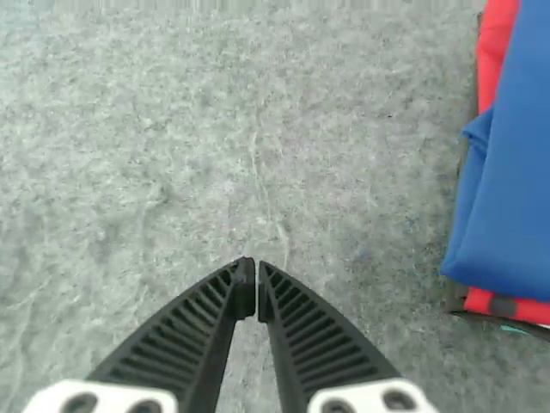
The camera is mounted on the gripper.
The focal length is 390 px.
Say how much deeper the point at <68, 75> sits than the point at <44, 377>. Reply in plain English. Around 3.2in deeper.
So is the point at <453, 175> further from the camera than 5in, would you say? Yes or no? yes
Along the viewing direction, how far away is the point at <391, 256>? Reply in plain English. Estimated at 8.1in.
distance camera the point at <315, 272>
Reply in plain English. Estimated at 8.2in.
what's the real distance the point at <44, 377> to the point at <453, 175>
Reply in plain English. Roughly 9.7in.
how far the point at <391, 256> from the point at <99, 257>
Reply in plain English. They're about 6.5in apart.
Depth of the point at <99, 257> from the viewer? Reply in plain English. 8.9in.
